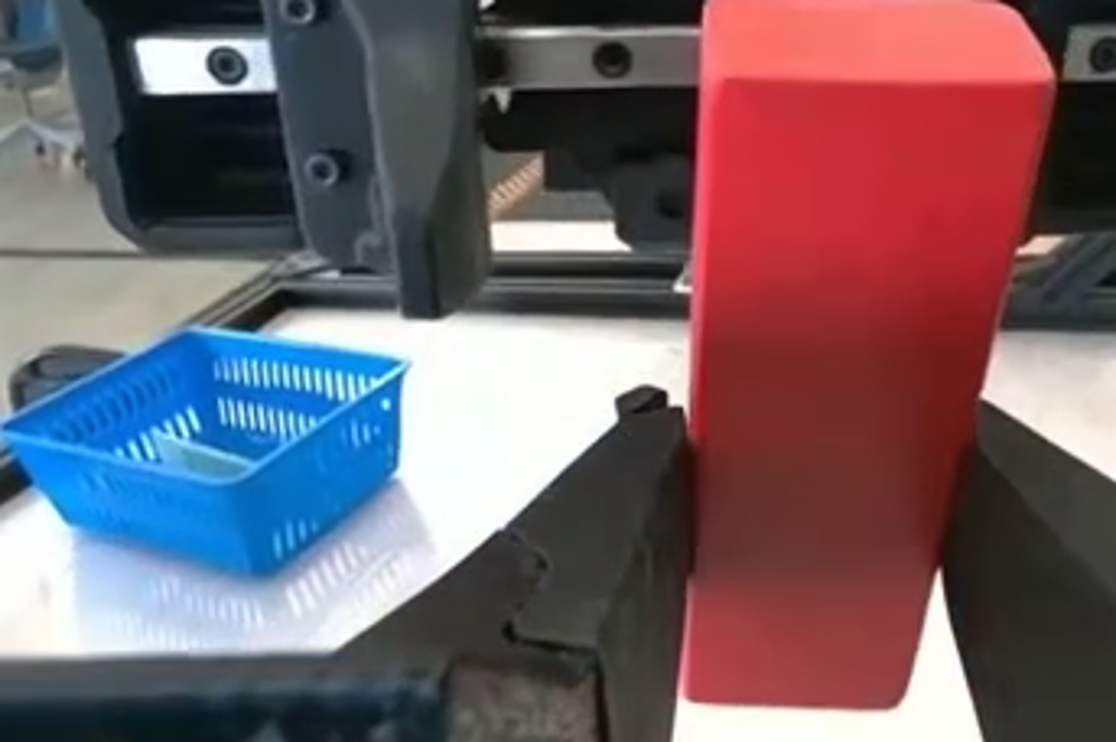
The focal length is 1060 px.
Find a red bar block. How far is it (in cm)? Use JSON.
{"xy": [847, 327], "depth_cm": 9.3}
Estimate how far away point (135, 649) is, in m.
0.407
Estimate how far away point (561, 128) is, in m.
0.178
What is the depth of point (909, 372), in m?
0.096
